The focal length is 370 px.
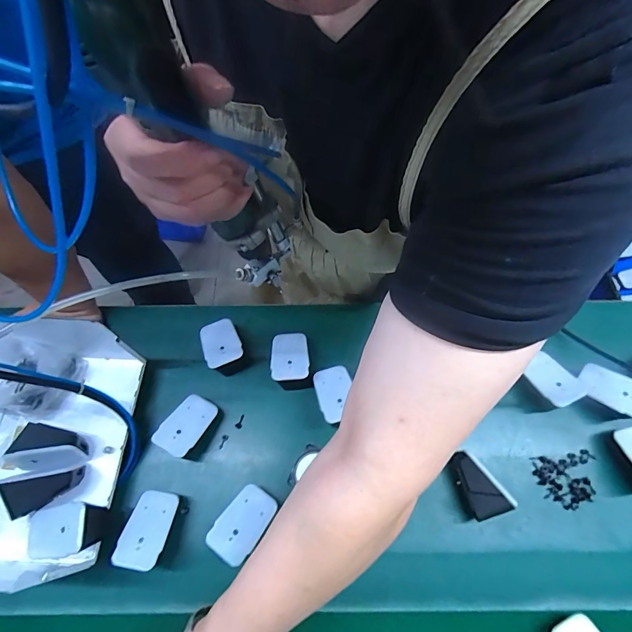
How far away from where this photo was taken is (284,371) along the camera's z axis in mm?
445

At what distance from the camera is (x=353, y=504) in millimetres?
220

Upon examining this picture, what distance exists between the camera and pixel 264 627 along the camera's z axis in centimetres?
25.4

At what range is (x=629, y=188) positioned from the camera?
0.443 feet

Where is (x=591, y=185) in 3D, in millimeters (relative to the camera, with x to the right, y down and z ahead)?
(100, -47, 135)

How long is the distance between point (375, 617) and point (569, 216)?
0.428 metres

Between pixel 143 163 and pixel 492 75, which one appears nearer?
pixel 492 75

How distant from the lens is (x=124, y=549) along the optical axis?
0.367 m

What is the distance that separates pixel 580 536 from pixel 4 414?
0.651 m

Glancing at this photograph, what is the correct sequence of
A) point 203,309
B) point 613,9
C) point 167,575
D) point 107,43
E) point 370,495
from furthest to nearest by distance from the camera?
point 203,309 > point 167,575 > point 370,495 > point 107,43 > point 613,9

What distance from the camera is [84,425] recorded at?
0.441 m

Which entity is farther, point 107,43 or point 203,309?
point 203,309

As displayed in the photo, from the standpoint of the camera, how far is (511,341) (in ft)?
0.588

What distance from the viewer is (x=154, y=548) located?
0.369 metres

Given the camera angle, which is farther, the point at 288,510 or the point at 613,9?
the point at 288,510

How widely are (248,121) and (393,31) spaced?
14.3cm

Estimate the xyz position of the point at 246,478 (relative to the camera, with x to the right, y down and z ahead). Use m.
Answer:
(-0.082, 0.191, 0.436)

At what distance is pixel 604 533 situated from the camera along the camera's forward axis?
0.400m

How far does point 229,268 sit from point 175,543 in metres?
1.074

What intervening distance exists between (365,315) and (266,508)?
259mm

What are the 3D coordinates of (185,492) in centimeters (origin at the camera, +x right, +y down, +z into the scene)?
(-14.8, 20.1, 42.1)

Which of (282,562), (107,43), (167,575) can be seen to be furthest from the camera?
(167,575)

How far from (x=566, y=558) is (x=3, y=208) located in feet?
2.237
